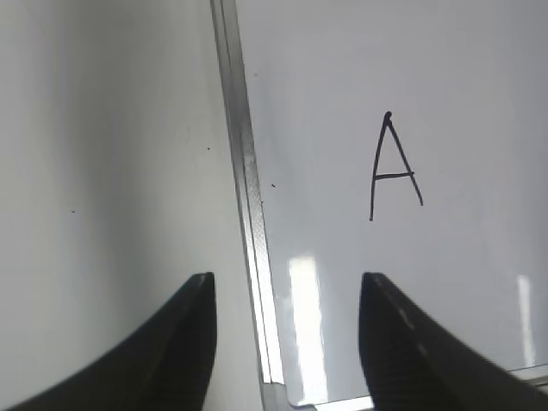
### Check whether point (336,317) lies at a greater depth than point (363,309). Return a boolean.
true

### depth from camera for point (50,188)
Report lengths in centimetres.
Approximately 32.5 cm.

### I'd like to know the distance between point (83,93) and point (336,317). Report lengths in centimetres.
Approximately 26.7 cm.

### Kindly provide the distance between point (247,343) and point (50,188). Report lengths in centimetres.
Around 19.8 cm.

### Is the separation between point (83,93) and the camera under 23 cm? Return a boolean.
false

### camera to point (318,245) distance pls
Report lengths in centimetres.
Depth: 34.7 cm.

### At what distance from the camera does point (247,343) appear? Report lengths in centimetres.
About 35.5 cm.

### Point (325,377): less than 30 cm from camera? Return a boolean.
false

